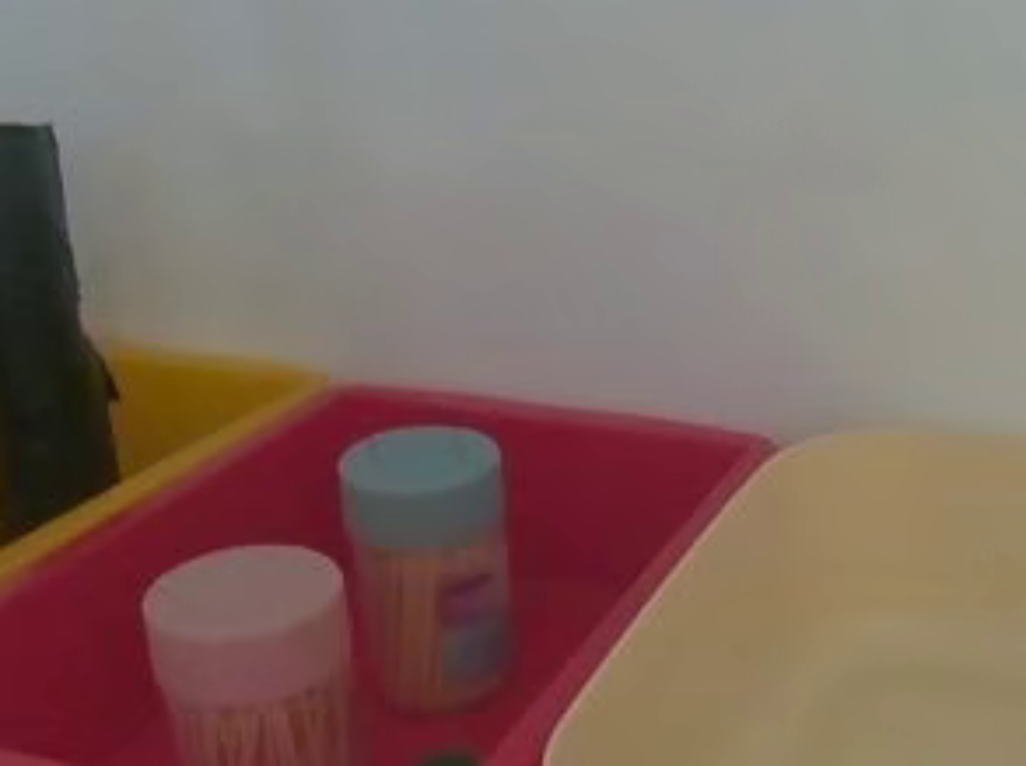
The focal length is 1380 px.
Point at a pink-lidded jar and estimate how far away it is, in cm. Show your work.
Location: (250, 620)
Opposite edges: (162, 687), (348, 687)
Span in pixels = 348 - 162 = 186 px
True span: about 4.5 cm
Depth = focal length * true span / span in pixels = 1380 * 4.5 / 186 = 33.4 cm
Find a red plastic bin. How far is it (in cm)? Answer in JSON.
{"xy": [8, 683], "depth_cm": 37.7}
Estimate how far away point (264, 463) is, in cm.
47.5
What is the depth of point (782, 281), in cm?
47.1
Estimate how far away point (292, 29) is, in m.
0.491
